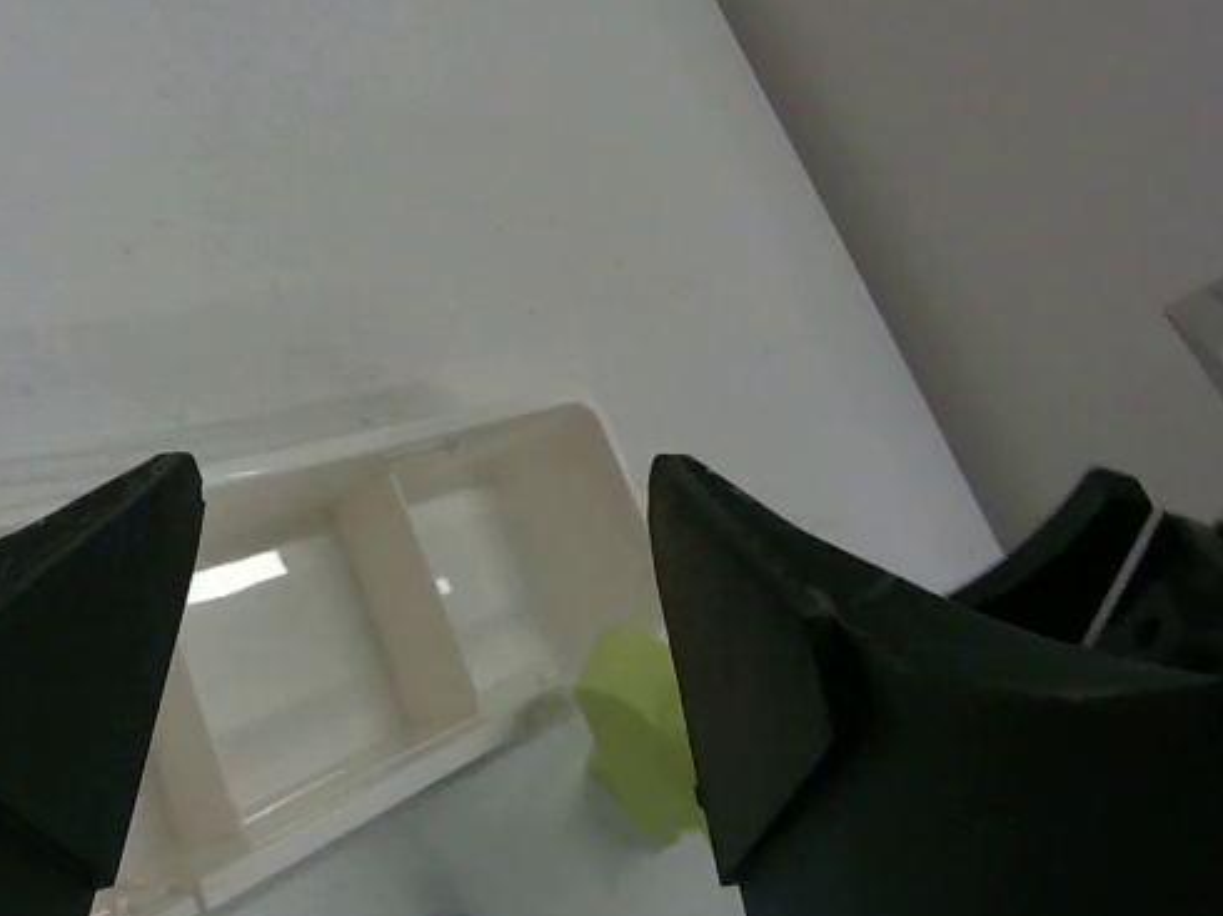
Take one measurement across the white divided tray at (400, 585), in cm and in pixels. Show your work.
Physical size ≈ 9.8 cm
Opposite edges: (219, 468), (407, 795)
Apparent size = √((407 − 219)² + (795 − 468)²) = 377 px
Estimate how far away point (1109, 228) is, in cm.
64.2
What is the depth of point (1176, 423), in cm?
62.6
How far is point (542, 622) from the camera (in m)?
0.38
